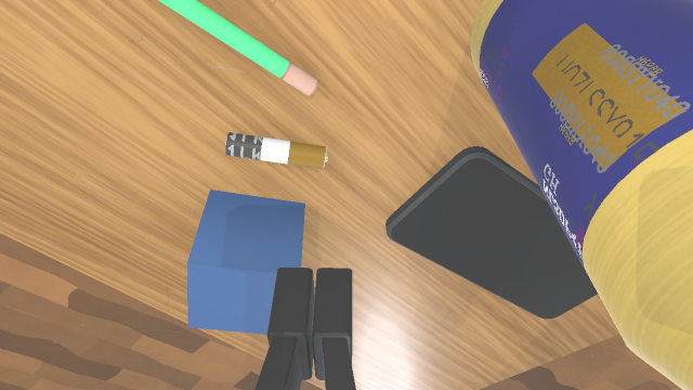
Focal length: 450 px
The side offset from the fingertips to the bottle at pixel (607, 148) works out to 0.063 m right.
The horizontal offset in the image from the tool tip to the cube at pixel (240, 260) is 0.037 m left.
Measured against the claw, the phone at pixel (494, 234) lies right.
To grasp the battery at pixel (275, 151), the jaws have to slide left.
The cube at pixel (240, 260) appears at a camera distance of 0.197 m.
